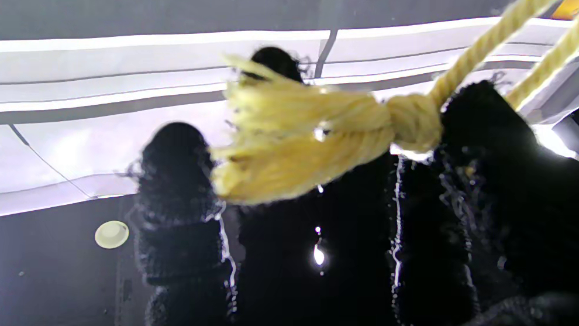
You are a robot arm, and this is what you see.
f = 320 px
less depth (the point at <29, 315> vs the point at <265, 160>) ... The point at <265, 160>.
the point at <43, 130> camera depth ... 0.456 meters.
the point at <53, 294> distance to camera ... 1.603 meters.
